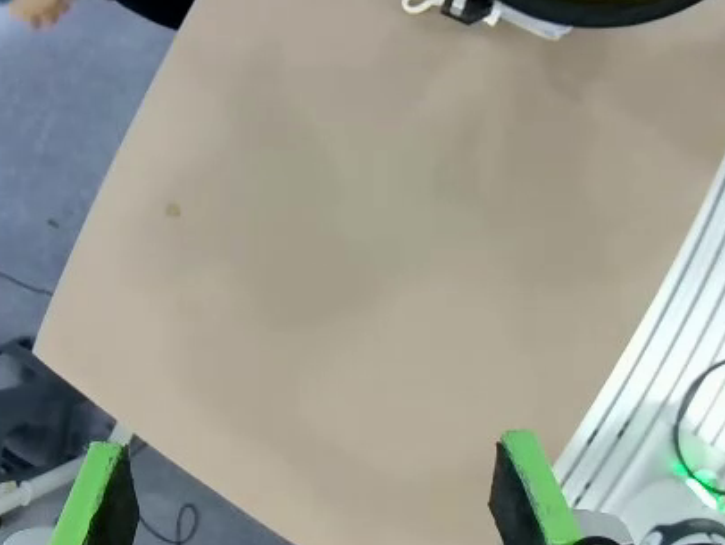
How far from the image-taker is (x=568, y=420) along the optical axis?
62.7 centimetres

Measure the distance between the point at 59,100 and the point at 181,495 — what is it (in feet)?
3.94

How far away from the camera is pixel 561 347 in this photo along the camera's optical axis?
0.63 m

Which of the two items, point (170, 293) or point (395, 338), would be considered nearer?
point (395, 338)

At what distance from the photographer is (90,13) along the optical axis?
5.603 ft

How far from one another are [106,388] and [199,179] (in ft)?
0.91

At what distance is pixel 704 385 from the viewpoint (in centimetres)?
72.3

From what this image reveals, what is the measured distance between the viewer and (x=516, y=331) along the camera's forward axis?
0.64m

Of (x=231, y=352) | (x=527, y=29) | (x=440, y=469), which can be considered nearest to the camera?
(x=527, y=29)

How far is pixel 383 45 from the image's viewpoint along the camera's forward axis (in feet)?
2.15

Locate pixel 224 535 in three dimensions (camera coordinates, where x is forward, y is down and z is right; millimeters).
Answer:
(1645, 719, -370)

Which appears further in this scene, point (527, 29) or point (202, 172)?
point (202, 172)

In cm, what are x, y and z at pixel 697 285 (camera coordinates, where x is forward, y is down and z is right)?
(72.4, 1.5, 41.2)

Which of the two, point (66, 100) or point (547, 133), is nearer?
point (547, 133)

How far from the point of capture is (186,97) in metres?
0.70

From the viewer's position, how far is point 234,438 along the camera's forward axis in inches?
27.53

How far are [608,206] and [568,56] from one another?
15.8 centimetres

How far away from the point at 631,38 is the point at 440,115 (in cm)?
22.1

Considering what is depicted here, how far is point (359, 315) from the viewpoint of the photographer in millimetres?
668

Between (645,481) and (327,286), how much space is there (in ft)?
1.55

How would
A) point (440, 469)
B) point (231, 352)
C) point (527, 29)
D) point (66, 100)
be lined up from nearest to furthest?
point (527, 29) → point (440, 469) → point (231, 352) → point (66, 100)

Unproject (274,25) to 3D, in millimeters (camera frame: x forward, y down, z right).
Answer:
(679, -274, -95)

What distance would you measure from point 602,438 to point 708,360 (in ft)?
0.54
